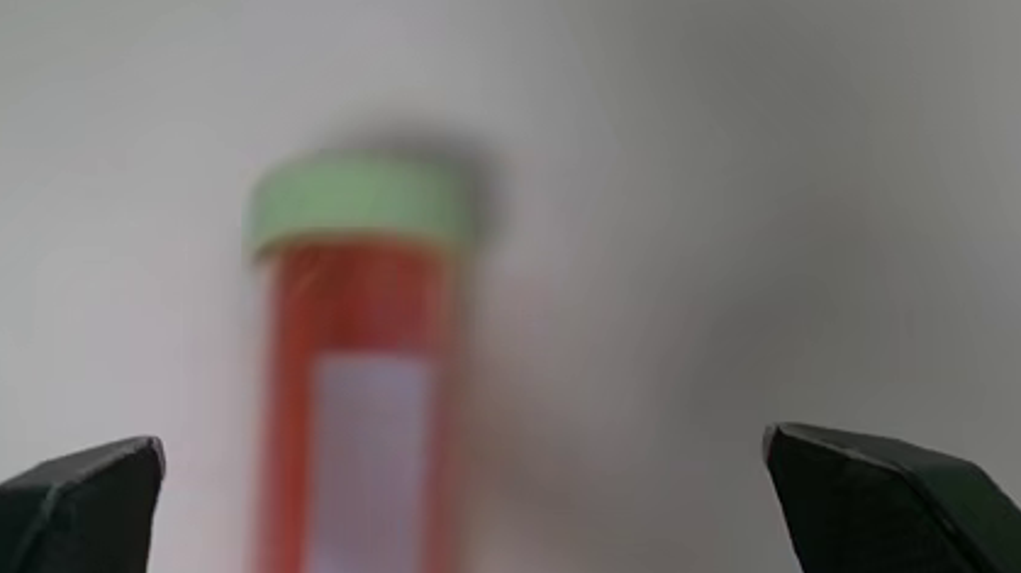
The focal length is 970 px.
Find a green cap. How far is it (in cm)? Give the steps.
Location: (330, 196)
Opposite edges: (253, 206), (472, 198)
Size in pixels = √((472 - 253)² + (206 - 198)²) = 219 px
Physical size ≈ 3.6 cm
Distance = focal length · physical size / size in pixels = 970 · 3.6 / 219 = 15.9 cm
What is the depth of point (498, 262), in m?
0.16
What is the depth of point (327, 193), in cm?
15.1
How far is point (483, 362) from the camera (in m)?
0.16
